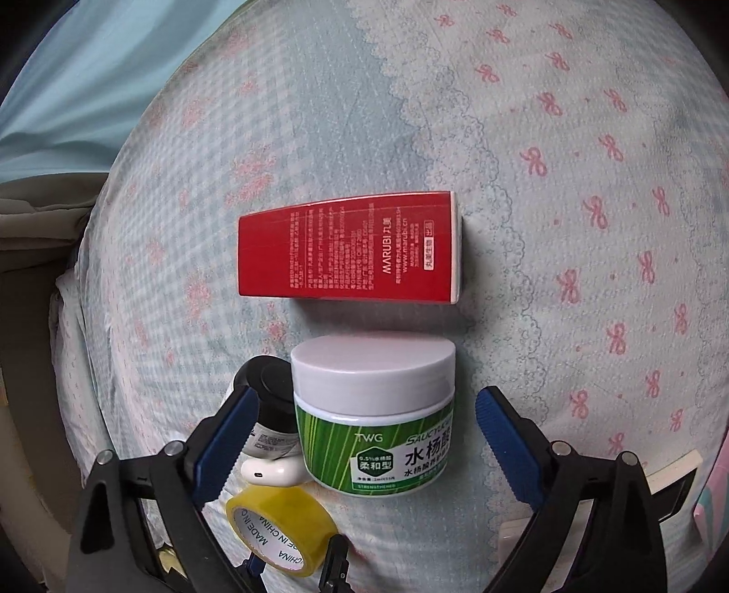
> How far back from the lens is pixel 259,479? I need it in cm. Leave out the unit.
15.0
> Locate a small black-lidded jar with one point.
269,411
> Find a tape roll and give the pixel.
280,525
